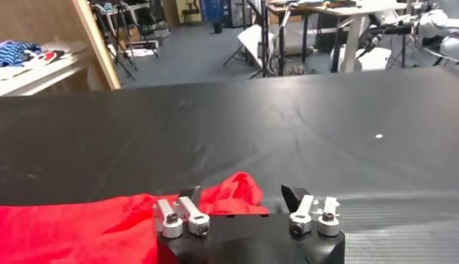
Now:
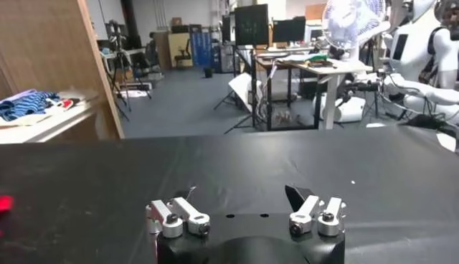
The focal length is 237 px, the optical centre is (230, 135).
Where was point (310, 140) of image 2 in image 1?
[325, 85]
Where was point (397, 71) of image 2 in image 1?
[439, 7]
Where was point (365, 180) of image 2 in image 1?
[396, 132]
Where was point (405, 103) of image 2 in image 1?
[442, 49]
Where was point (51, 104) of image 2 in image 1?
[30, 56]
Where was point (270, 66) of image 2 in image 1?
[283, 12]
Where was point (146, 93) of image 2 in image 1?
[153, 52]
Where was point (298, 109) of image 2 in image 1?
[314, 63]
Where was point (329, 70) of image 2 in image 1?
[352, 11]
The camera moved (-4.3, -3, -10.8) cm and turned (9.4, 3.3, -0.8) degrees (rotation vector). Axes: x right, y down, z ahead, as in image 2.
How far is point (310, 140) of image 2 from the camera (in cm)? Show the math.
Match in image 1: (325, 85)
Lens distortion: small
Corrected for the turn = (325, 85) rotated by (-9.4, -3.3, 0.8) degrees = (308, 126)
Shift in y = 126 - 140 = -14 px
Pixels from centre = 126 - 135 = -9 px
Depth = (focal length * move down - pixels from centre * move ahead) / shift = (237 * (-3) - (-9) * (-10.8)) / (-14) = (-711 - 97.2) / (-14) = -808.2 / (-14) = 57.7 cm
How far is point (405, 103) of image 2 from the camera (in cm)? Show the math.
Match in image 1: (442, 49)
Lens distortion: small
Corrected for the turn = (442, 49) rotated by (-9.4, -3.3, 0.8) degrees = (411, 96)
Shift in y = 96 - 103 = -7 px, too small to triangulate
Depth by eye ≈ 157.4 cm
